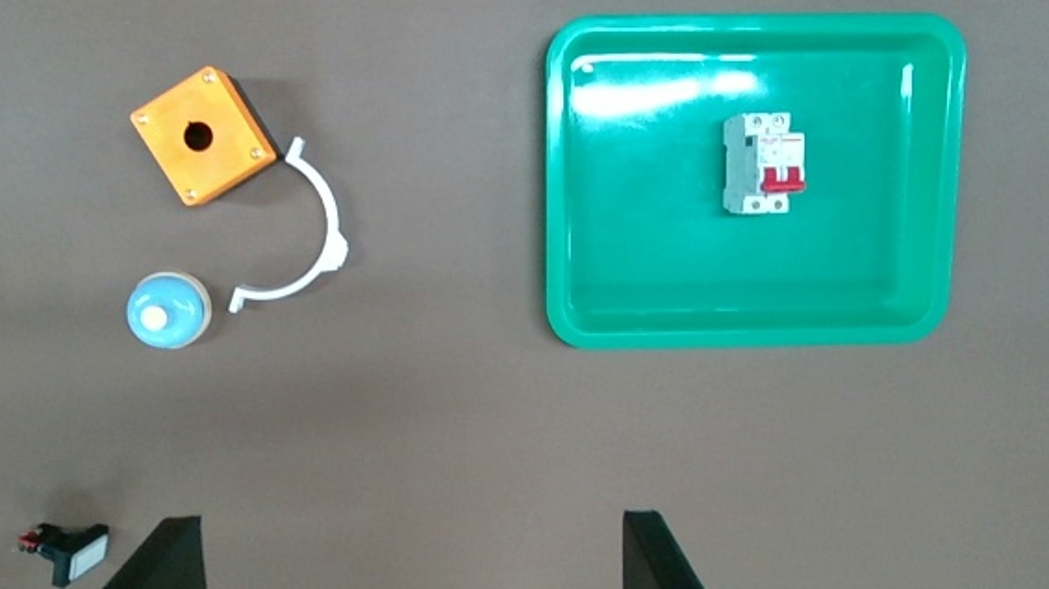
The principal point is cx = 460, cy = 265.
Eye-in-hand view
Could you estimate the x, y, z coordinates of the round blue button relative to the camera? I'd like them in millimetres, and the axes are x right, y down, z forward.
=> [-229, 33, 563]
